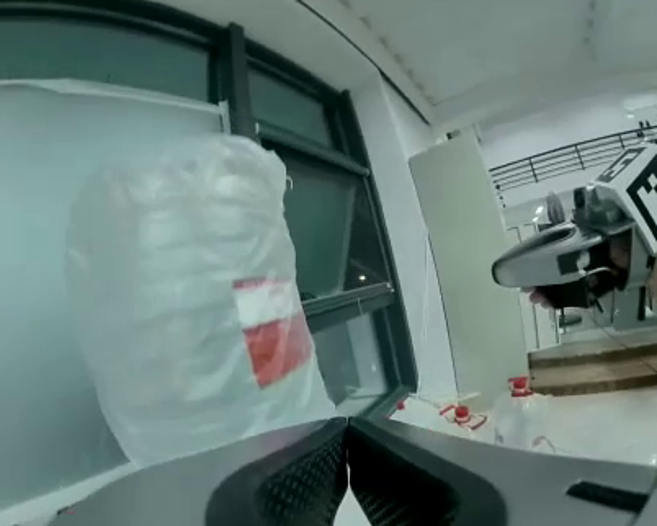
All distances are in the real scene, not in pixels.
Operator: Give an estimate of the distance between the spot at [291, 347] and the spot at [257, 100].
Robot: Measured in 3D, the distance from the spot at [291, 347] to the spot at [257, 100] is 55.8 in.
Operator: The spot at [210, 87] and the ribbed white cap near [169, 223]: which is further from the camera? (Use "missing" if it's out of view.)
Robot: missing
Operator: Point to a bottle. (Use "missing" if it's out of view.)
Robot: [198, 314]
